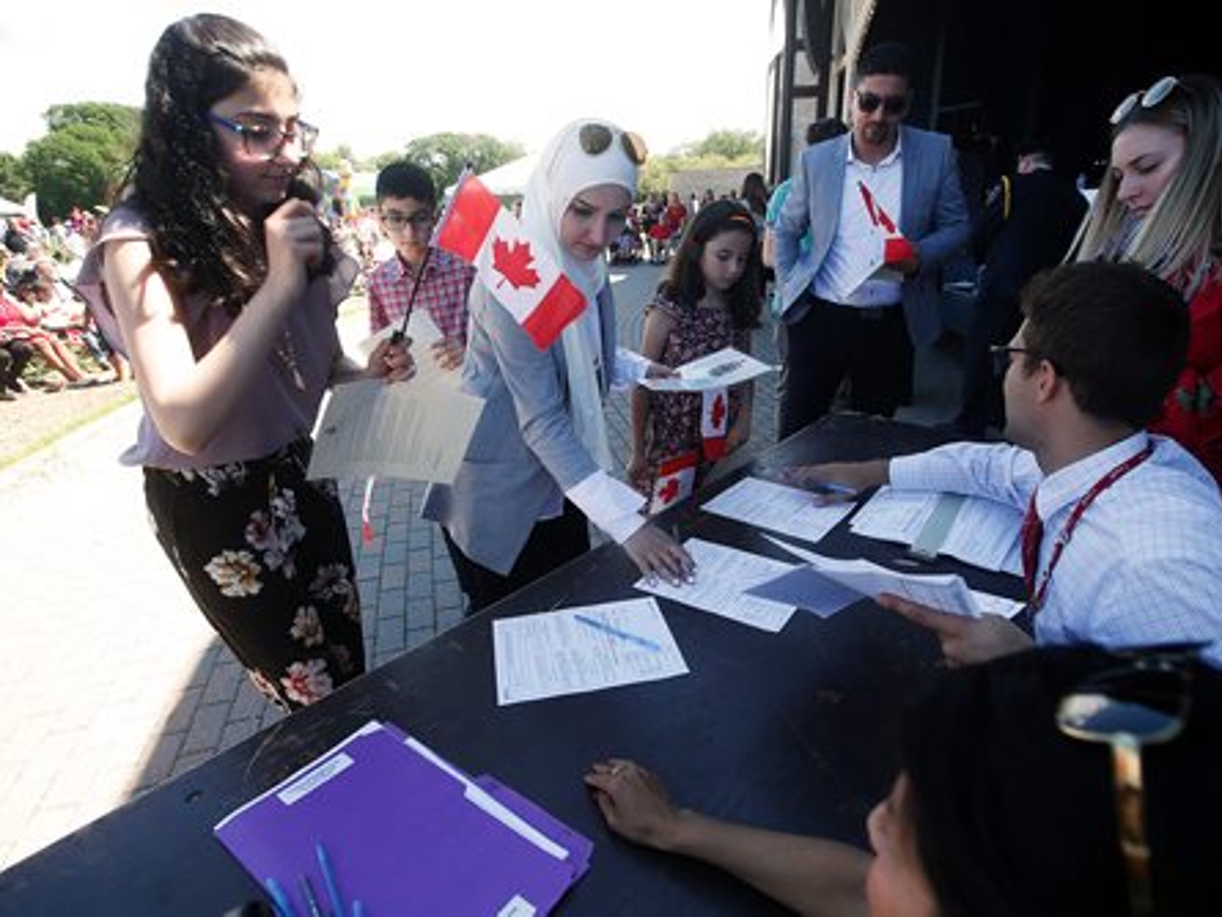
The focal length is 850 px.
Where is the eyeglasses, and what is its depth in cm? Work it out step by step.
Pixel: (270, 135)
Edges: (207, 116), (314, 141)
Apparent size = sqrt((314 - 207)^2 + (141 - 116)^2) = 110 px
True size ≈ 13.0 cm
Depth = focal length * true size / apparent size = 850 * 13.0 / 110 = 100.5 cm
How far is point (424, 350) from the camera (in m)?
1.198
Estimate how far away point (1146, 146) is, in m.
1.355
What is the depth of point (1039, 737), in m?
0.480
